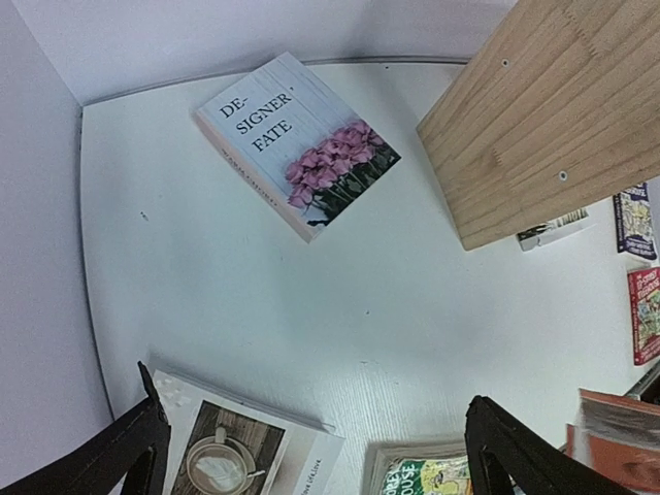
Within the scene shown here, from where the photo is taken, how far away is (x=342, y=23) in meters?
0.44

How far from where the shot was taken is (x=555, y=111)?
0.26m

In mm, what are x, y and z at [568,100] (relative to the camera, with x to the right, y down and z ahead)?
(219, -124, 239)

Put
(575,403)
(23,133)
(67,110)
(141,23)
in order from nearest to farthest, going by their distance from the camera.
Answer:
(23,133) < (141,23) < (67,110) < (575,403)

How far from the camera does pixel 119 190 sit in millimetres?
404

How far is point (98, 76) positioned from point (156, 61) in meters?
0.09

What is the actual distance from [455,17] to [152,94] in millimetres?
489

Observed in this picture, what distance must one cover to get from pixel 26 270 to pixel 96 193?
0.17m

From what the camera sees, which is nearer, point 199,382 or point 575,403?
point 199,382

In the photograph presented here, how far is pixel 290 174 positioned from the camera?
0.40 m

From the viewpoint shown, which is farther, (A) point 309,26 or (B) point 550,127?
(A) point 309,26

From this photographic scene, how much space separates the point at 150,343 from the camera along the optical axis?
0.37 m

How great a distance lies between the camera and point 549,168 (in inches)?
11.34

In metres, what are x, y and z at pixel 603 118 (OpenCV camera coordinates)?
(0.232, -0.101, 0.211)

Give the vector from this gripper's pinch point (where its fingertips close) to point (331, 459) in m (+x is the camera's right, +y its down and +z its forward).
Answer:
(0.012, 0.188, 0.244)

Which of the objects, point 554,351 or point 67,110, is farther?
point 554,351

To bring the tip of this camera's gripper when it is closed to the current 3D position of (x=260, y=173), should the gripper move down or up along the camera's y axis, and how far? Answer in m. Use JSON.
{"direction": "up", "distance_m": 0.131}

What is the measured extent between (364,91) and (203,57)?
245 millimetres

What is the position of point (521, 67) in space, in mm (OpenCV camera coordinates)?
(197, -171, 278)

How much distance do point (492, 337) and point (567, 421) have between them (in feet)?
0.80

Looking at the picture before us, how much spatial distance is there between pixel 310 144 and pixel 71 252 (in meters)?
0.33

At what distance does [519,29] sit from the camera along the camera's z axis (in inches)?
10.21

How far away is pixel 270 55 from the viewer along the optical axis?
0.48 metres

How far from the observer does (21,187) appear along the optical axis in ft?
0.87

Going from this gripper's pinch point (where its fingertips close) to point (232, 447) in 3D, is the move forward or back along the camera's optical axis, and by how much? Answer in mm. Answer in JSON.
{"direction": "forward", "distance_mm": 233}

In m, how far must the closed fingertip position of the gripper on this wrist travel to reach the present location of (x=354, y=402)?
0.34

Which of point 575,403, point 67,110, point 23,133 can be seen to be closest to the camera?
point 23,133
